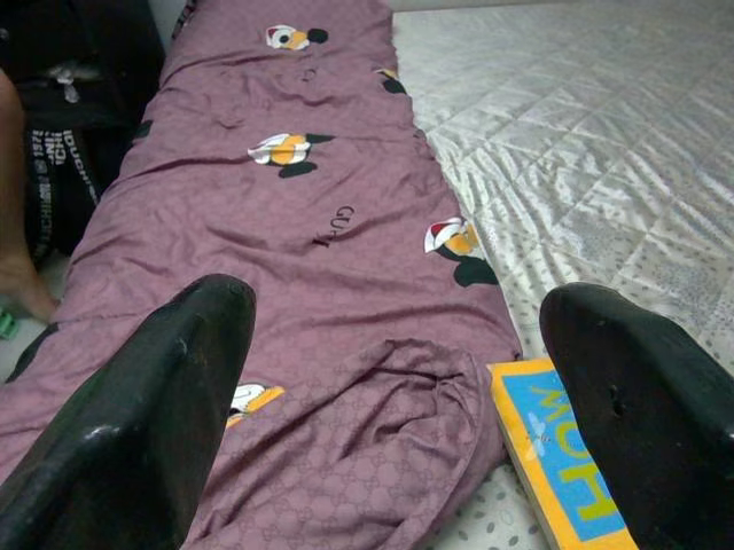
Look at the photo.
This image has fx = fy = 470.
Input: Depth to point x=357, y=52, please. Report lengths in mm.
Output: Roughly 965 mm.
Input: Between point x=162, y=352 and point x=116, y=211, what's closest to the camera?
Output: Point x=162, y=352.
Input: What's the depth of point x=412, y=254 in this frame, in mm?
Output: Roughly 528 mm.
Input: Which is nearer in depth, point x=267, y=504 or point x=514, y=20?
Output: Point x=267, y=504.
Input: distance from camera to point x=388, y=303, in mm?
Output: Roughly 477 mm.
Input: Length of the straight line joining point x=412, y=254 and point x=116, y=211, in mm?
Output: Roughly 401 mm.
